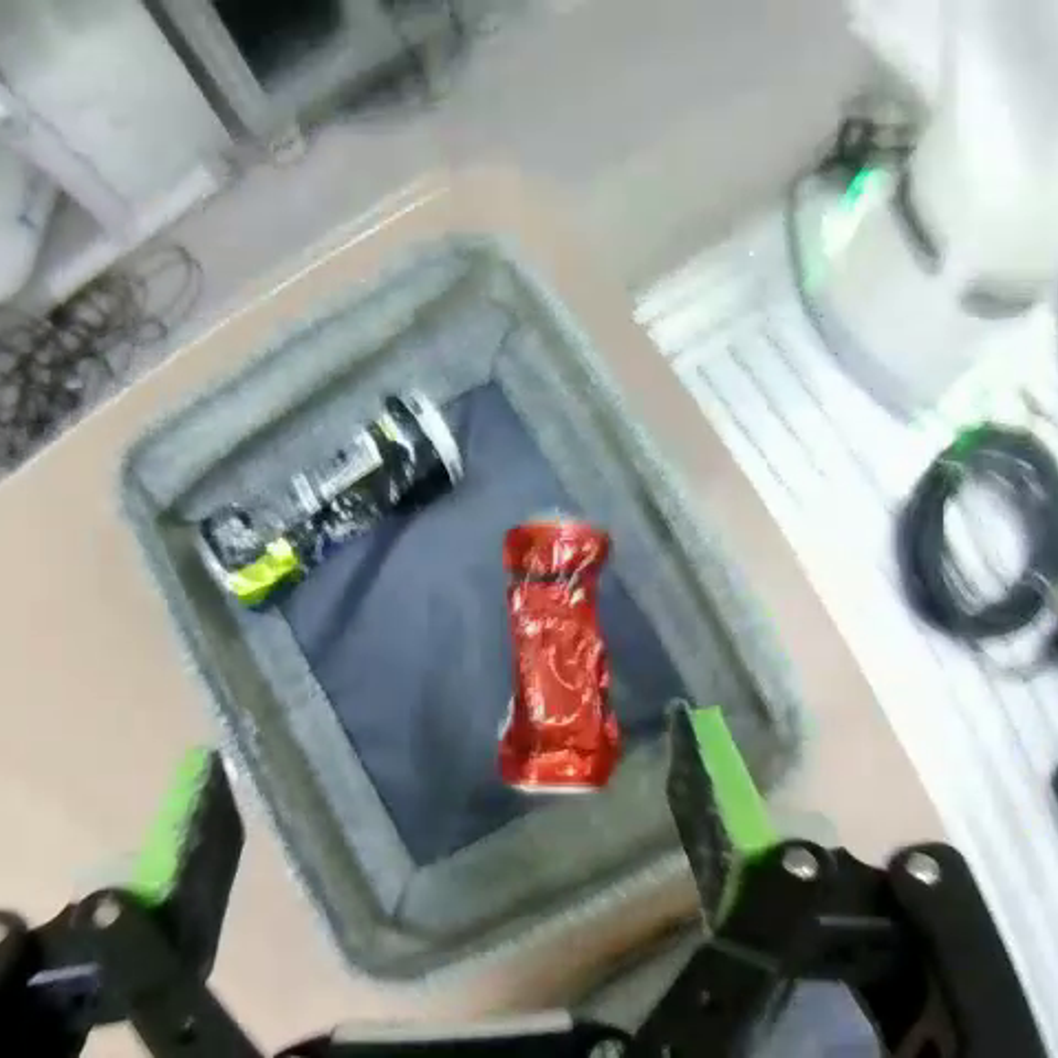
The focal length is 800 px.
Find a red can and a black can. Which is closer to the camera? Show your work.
Red can: at (556, 649), depth ≈ 34.5 cm
Black can: at (338, 499), depth ≈ 38.4 cm
Depths: 34.5 < 38.4
Closer: red can
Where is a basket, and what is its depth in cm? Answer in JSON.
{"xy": [184, 552], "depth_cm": 39.3}
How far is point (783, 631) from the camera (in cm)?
37.6
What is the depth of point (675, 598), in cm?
38.1
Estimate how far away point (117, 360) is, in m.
1.480
